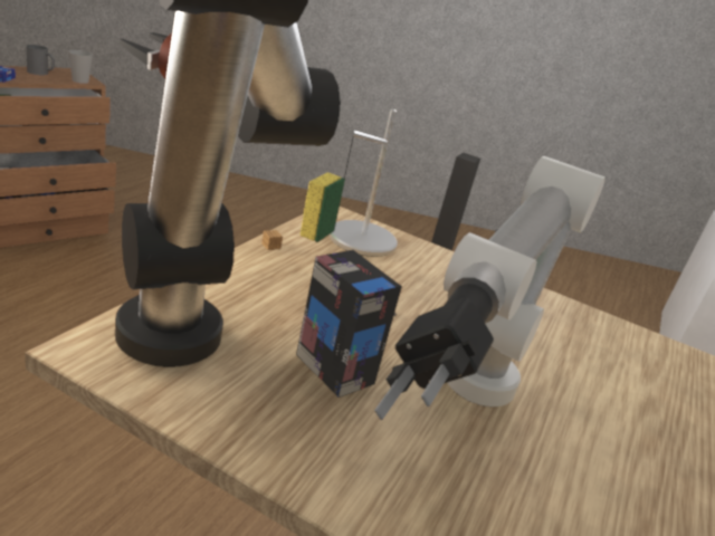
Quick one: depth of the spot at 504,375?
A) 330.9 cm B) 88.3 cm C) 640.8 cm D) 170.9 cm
B) 88.3 cm
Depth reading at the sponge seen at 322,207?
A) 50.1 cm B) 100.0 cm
B) 100.0 cm
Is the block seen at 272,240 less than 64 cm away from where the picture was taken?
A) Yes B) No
B) No
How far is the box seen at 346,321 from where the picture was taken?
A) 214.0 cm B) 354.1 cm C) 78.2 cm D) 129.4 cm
C) 78.2 cm
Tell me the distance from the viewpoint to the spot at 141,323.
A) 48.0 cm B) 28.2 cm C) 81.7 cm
C) 81.7 cm
